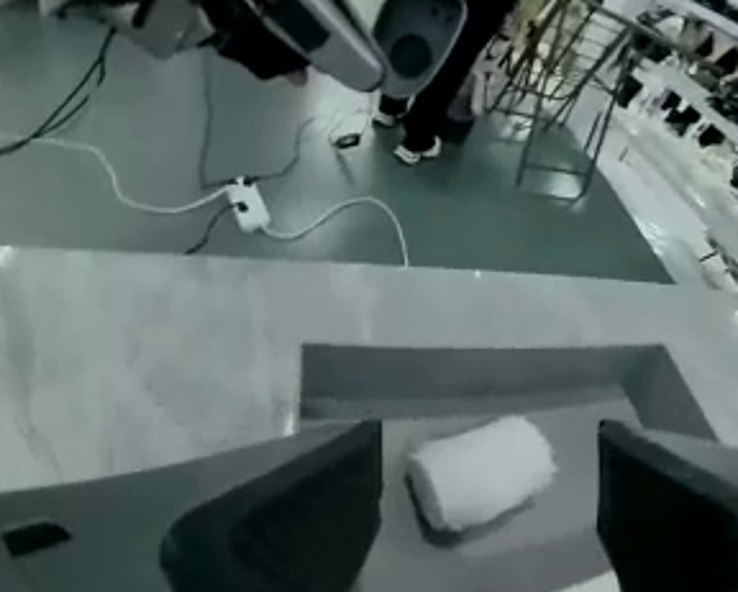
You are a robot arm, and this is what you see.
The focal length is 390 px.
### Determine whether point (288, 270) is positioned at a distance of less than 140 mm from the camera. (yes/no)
No.

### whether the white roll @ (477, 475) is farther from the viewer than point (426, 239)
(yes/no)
No.

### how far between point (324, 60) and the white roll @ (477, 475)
About 243 mm.

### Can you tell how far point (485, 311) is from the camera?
About 286 mm.

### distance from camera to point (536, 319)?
About 288 mm.

